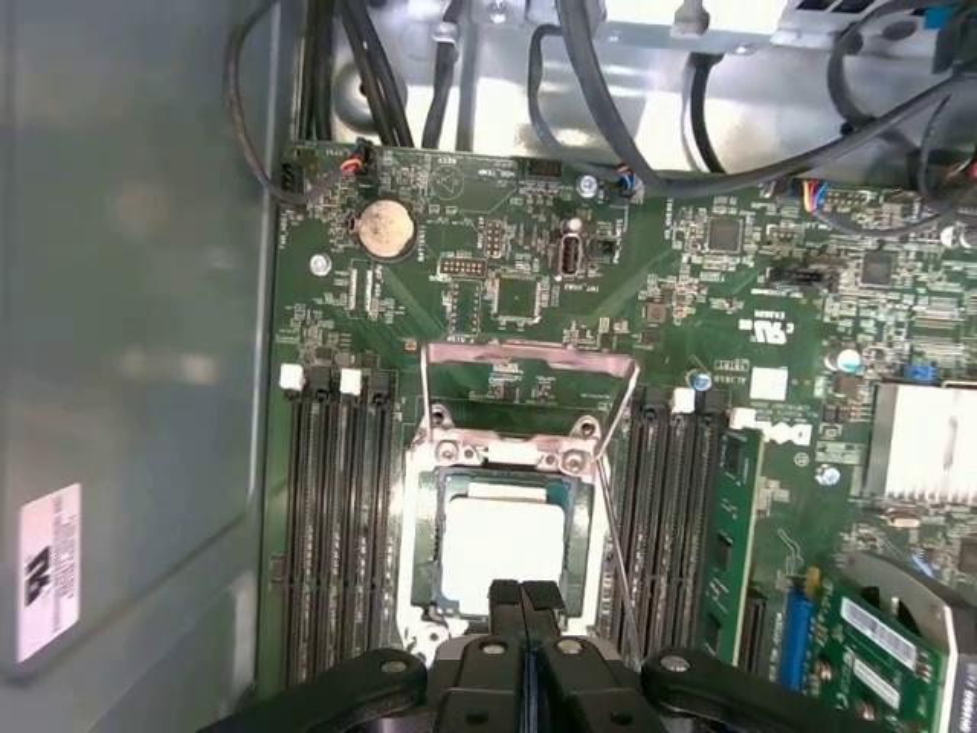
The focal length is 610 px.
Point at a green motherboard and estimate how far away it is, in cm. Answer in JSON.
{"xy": [765, 316], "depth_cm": 22.6}
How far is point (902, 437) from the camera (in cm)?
21.9
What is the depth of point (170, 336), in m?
0.158
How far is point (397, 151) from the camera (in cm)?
22.1
